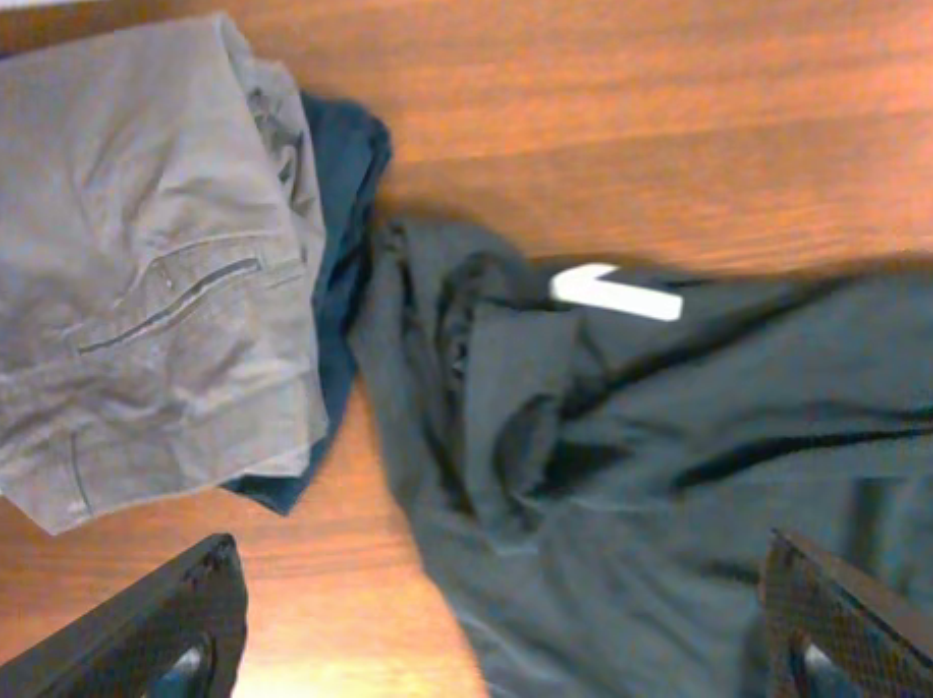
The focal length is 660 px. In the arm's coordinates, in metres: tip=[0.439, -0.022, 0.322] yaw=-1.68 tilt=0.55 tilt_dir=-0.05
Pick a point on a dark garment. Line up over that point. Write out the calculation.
Dark garment: at (612, 440)
Spot straight below the gripper: (522, 438)
Offset right in the picture ≈ 0.055 m
Offset up in the picture ≈ -0.001 m
Picture right, in the arm's axes = (cos(yaw), sin(yaw)) = (cos(-1.68), sin(-1.68)) = (-0.109, -0.994)
Picture up, in the arm's axes = (-sin(yaw), cos(yaw)) = (0.994, -0.109)
Move = offset right × picture right + offset up × picture up = 0.055 × (-0.109, -0.994) + (-0.001) × (0.994, -0.109) = (-0.007, -0.055) m
Target = tip + move = (0.439, -0.022) + (-0.007, -0.055) = (0.432, -0.077) m
Distance to move = √((-0.007)² + (-0.055)²) = 0.055 m
Lined up before moving (within 0.02 m)? 0.055 ≥ 0.02, so no
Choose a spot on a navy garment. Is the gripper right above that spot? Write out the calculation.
Navy garment: at (349, 135)
Spot straight below the gripper: (522, 438)
Offset right in the picture ≈ -0.109 m
Offset up in the picture ≈ 0.187 m
Picture right, in the arm's axes = (cos(yaw), sin(yaw)) = (cos(-1.68), sin(-1.68)) = (-0.109, -0.994)
Picture up, in the arm's axes = (-sin(yaw), cos(yaw)) = (0.994, -0.109)
Move = offset right × picture right + offset up × picture up = -0.109 × (-0.109, -0.994) + 0.187 × (0.994, -0.109) = (0.198, 0.088) m
Target = tip + move = (0.439, -0.022) + (0.198, 0.088) = (0.637, 0.066) m
Distance to move = √(0.198² + 0.088²) = 0.217 m
Lined up (within 0.02 m)? 0.217 ≥ 0.02, so no
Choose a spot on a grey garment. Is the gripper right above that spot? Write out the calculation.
Grey garment: at (72, 190)
Spot straight below the gripper: (522, 438)
Offset right in the picture ≈ -0.248 m
Offset up in the picture ≈ 0.136 m
Picture right, in the arm's axes = (cos(yaw), sin(yaw)) = (cos(-1.68), sin(-1.68)) = (-0.109, -0.994)
Picture up, in the arm's axes = (-sin(yaw), cos(yaw)) = (0.994, -0.109)
Move = offset right × picture right + offset up × picture up = -0.248 × (-0.109, -0.994) + 0.136 × (0.994, -0.109) = (0.162, 0.232) m
Target = tip + move = (0.439, -0.022) + (0.162, 0.232) = (0.601, 0.210) m
Distance to move = √(0.162² + 0.232²) = 0.283 m
Lined up (within 0.02 m)? 0.283 ≥ 0.02, so no
